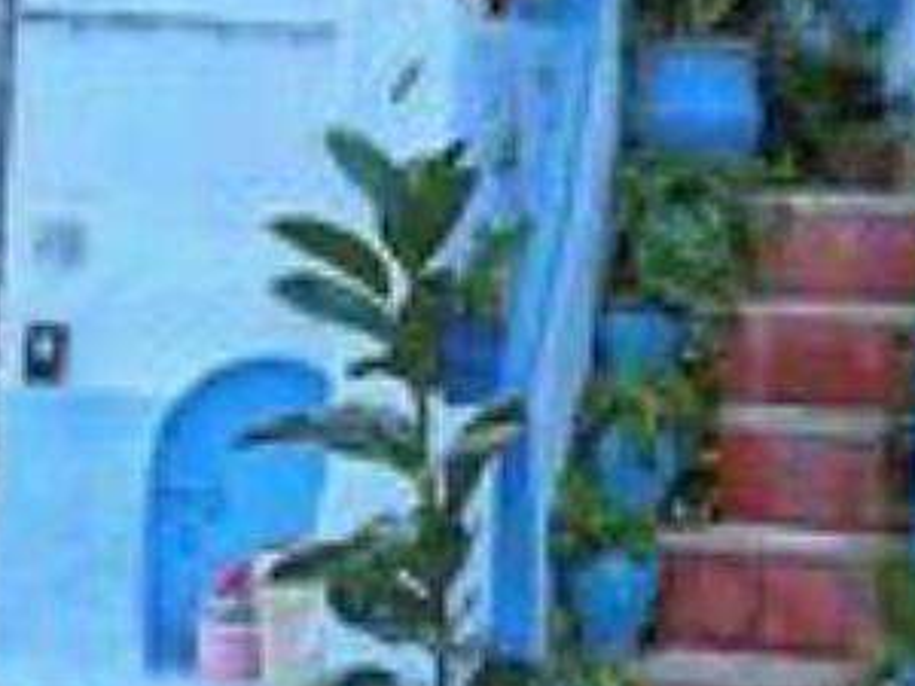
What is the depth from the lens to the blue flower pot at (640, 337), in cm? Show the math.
Edges: (595, 341), (686, 341)
Physical size parallel to the image plane ≈ 25.7 cm
Apparent size = 686 − 595 = 91 px
Focal length ≈ 2840 px
Depth = focal length × physical size / apparent size = 2840 × 25.7 / 91 = 802.1 cm
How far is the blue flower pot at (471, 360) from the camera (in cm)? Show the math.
Edges: (470, 314), (470, 405)
Physical size parallel to the image plane ≈ 23.4 cm
Apparent size = 405 − 314 = 91 px
Depth = focal length × physical size / apparent size = 2840 × 23.4 / 91 = 730.3 cm
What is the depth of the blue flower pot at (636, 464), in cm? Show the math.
Edges: (594, 468), (680, 468)
Physical size parallel to the image plane ≈ 22.9 cm
Apparent size = 680 − 594 = 86 px
Depth = focal length × physical size / apparent size = 2840 × 22.9 / 86 = 756.2 cm
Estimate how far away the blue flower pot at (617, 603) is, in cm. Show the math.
Edges: (611, 550), (612, 657)
Physical size parallel to the image plane ≈ 27.1 cm
Apparent size = √((612 − 611)² + (657 − 550)²) = 107 px
Depth = focal length × physical size / apparent size = 2840 × 27.1 / 107 = 719.3 cm
